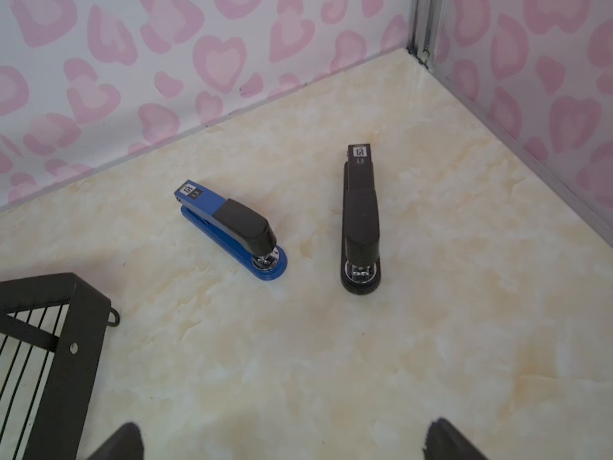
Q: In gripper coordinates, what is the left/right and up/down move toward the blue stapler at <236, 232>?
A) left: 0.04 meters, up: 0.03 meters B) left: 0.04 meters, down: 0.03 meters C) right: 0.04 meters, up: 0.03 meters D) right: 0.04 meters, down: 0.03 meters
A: B
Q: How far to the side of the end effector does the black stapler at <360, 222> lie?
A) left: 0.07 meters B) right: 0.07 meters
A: B
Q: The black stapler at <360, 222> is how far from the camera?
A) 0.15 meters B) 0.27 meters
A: B
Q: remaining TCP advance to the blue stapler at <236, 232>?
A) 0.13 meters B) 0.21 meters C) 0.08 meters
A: B
